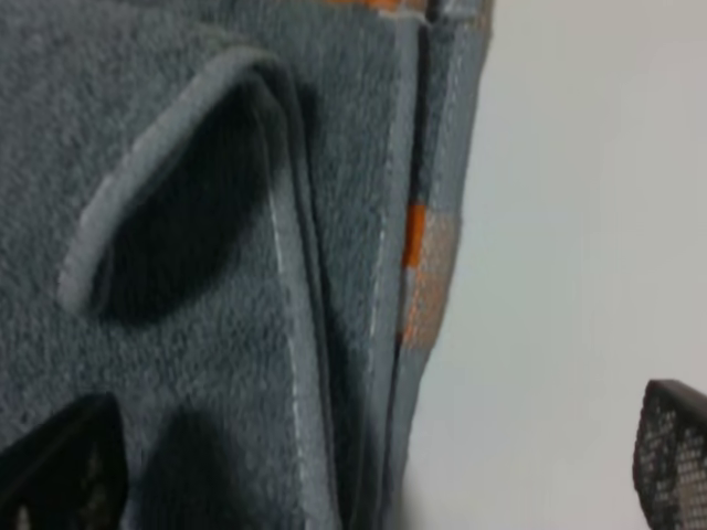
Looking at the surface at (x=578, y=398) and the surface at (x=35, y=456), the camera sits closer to the surface at (x=35, y=456).
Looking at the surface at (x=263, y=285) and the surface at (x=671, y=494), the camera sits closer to the surface at (x=671, y=494).
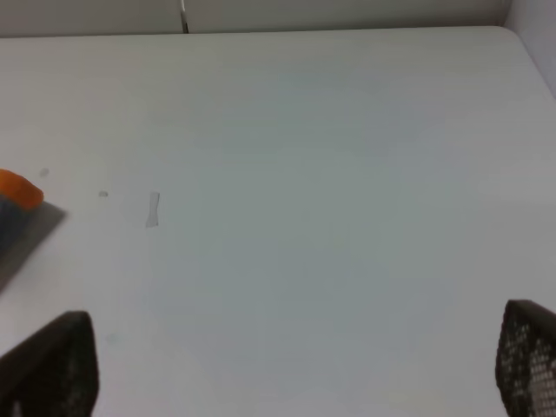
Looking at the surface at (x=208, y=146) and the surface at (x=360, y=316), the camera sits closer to the surface at (x=360, y=316).
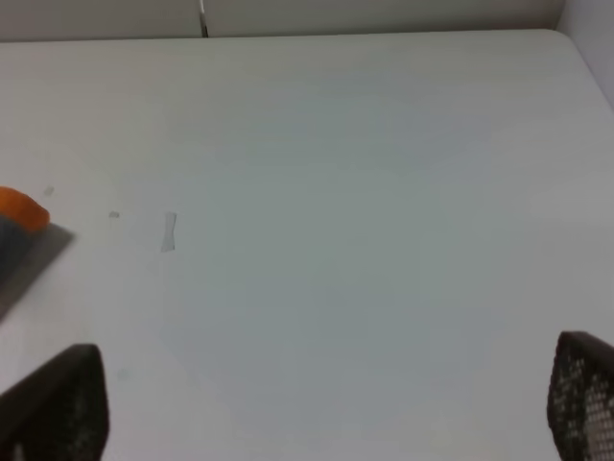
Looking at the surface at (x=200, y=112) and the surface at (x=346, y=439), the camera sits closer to the surface at (x=346, y=439).
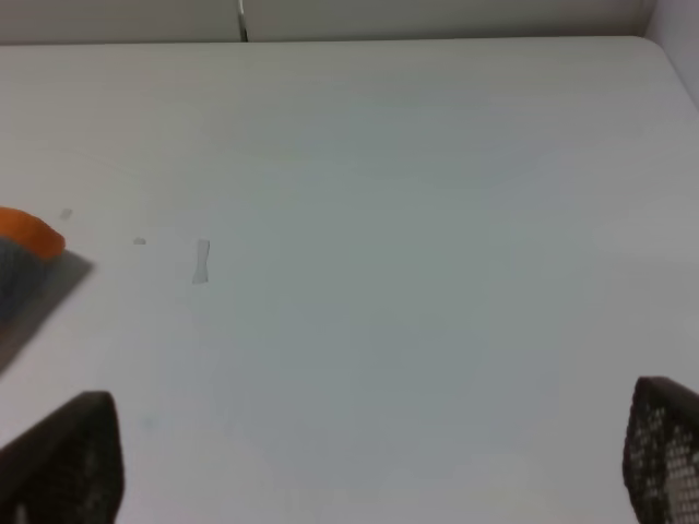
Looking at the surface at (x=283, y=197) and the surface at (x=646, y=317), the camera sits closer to the surface at (x=646, y=317).
